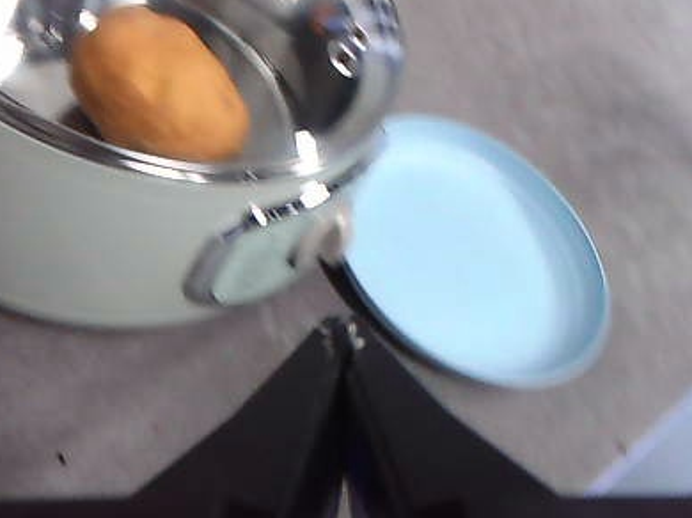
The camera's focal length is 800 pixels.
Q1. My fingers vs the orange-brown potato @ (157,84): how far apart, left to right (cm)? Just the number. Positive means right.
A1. -8

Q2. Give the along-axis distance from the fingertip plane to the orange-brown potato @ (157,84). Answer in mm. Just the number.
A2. 239

